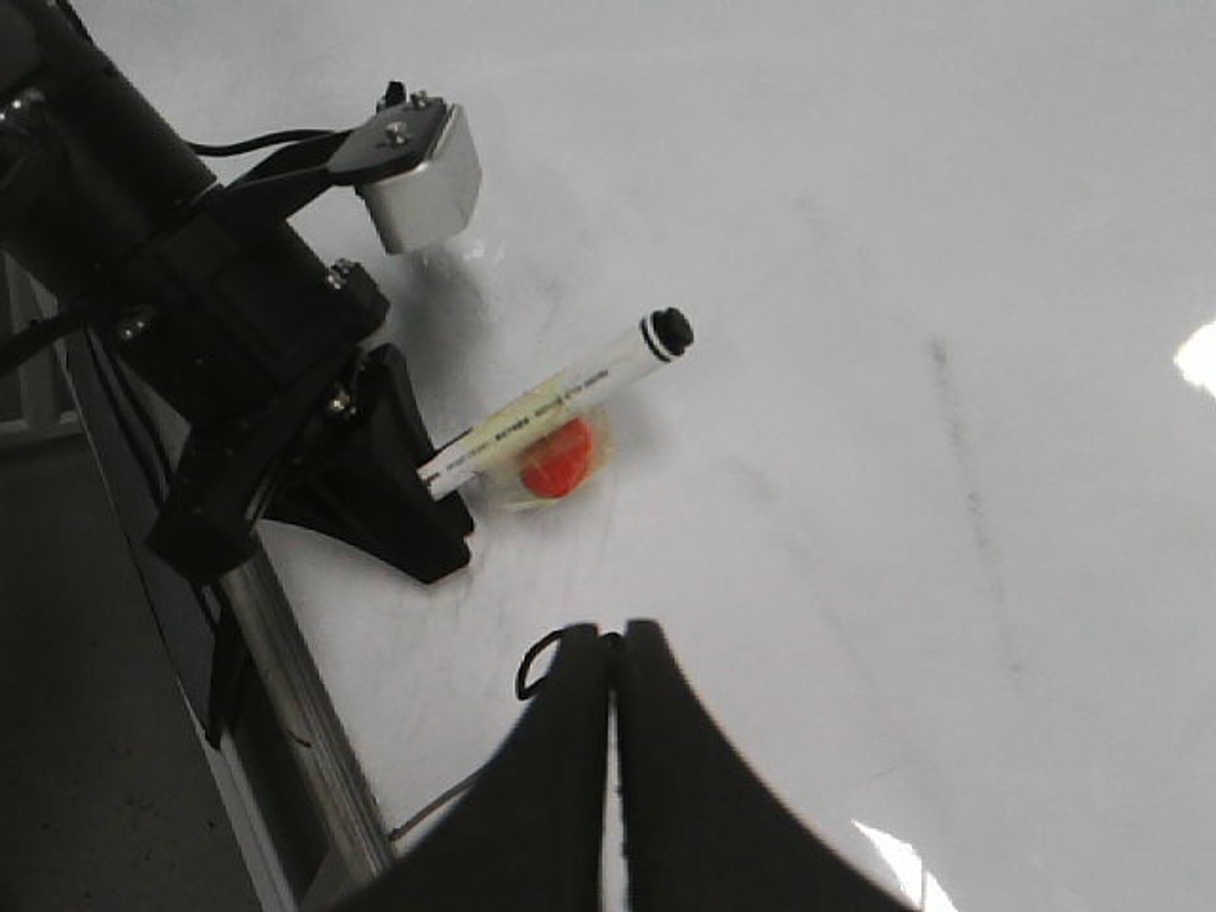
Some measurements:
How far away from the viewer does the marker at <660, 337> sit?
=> 28.7 centimeters
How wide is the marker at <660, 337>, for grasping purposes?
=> 1.5 centimeters
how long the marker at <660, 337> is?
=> 10.2 centimeters
